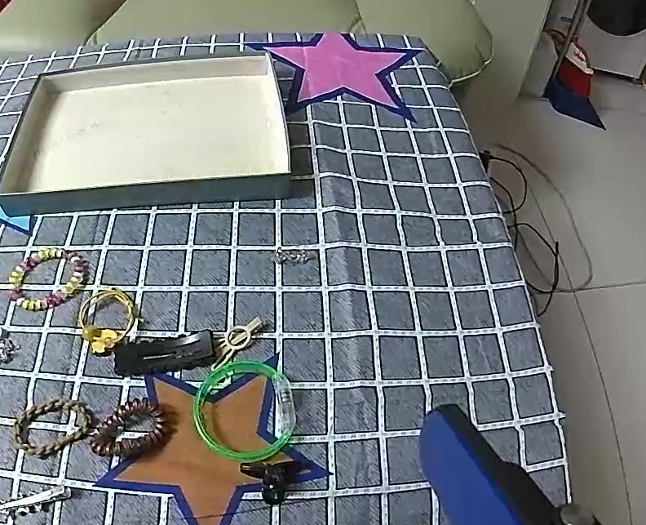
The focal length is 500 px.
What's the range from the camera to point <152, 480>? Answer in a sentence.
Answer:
From where the picture was taken, point <152, 480> is about 31.8 cm away.
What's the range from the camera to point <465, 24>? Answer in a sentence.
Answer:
From where the picture was taken, point <465, 24> is about 82.5 cm away.
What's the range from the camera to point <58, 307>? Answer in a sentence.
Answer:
From where the picture was taken, point <58, 307> is about 38.3 cm away.
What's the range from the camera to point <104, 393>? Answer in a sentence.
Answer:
From where the picture was taken, point <104, 393> is about 34.9 cm away.
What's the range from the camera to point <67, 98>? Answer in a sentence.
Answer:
From where the picture was taken, point <67, 98> is about 53.6 cm away.
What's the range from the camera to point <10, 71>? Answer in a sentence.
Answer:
From where the picture was taken, point <10, 71> is about 57.4 cm away.
